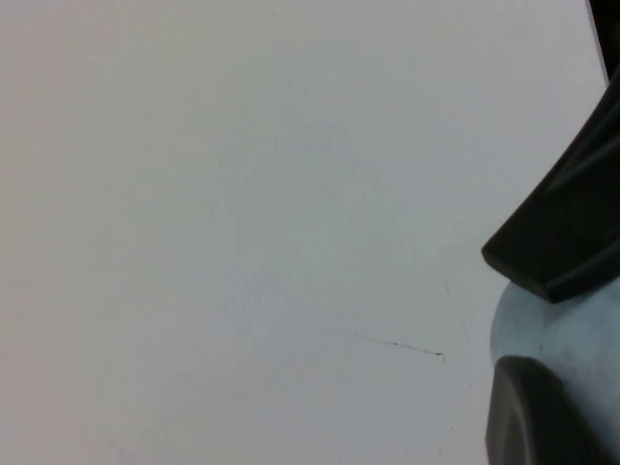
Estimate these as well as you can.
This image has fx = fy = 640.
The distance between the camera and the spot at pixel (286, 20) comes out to 0.377 m.
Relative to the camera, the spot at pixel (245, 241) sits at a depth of 0.378 m.
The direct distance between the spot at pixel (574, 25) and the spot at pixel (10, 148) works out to 0.334 m.
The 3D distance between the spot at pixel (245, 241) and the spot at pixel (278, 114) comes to 0.077 m.
